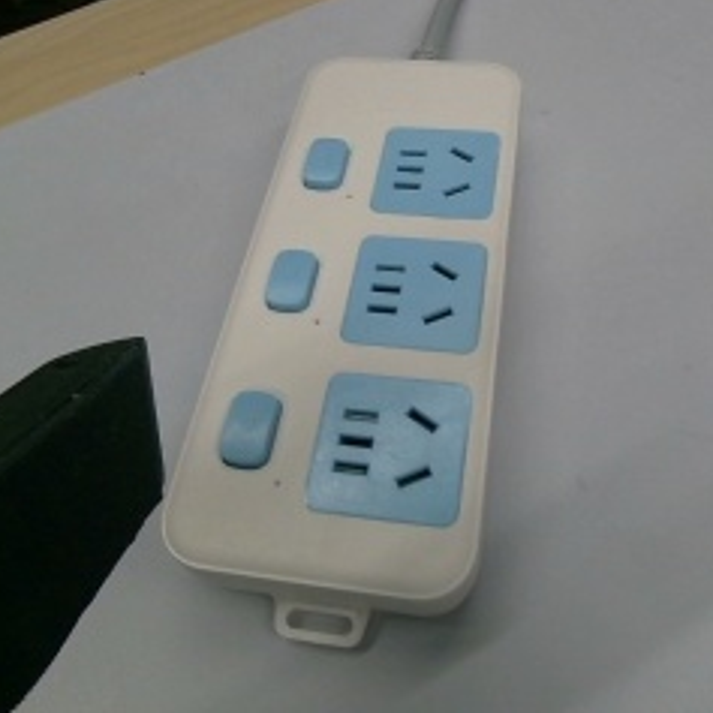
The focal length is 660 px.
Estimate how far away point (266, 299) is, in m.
0.170
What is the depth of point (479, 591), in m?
0.159
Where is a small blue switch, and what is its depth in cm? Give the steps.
Pixel: (248, 440)
Opposite edges: (241, 468), (258, 392)
Size in the image = sqrt((258 - 241)^2 + (468 - 392)^2) = 78 px
True size ≈ 1.8 cm
Depth = focal length * true size / size in the image = 660 * 1.8 / 78 = 15.2 cm
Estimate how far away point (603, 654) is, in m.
0.150
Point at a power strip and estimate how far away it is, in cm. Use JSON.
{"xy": [326, 497], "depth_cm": 14.3}
